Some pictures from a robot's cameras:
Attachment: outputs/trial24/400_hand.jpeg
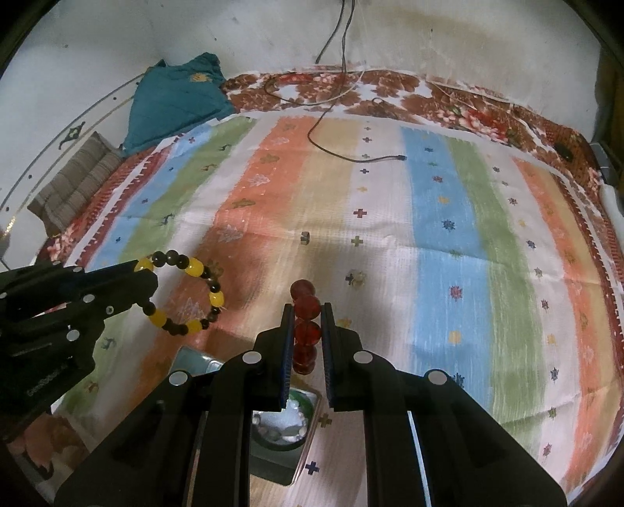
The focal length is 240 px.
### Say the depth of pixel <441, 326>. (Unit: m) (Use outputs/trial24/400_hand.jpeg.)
Close to 0.249 metres.

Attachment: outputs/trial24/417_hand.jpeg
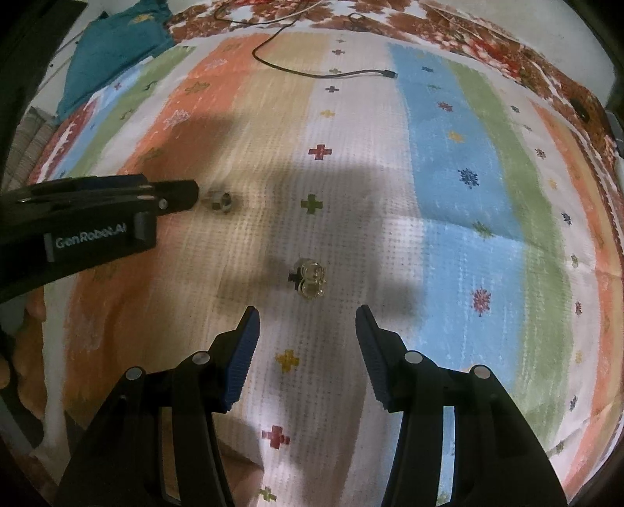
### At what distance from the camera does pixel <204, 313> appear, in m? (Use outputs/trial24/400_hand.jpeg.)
Its depth is about 0.277 metres.

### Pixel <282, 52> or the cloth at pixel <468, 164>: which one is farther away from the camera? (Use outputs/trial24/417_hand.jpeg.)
Pixel <282, 52> is the farther one.

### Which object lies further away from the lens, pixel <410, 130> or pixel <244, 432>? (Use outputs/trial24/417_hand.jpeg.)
Probably pixel <410, 130>.

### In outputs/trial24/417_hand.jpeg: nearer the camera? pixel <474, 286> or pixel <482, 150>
The closer one is pixel <474, 286>.

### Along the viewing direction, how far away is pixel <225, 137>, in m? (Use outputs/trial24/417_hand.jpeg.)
Roughly 0.212 metres.

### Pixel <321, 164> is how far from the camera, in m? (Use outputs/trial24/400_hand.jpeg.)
Maybe 0.439 metres.

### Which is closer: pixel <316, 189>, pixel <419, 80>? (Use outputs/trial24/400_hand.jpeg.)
Closer: pixel <316, 189>

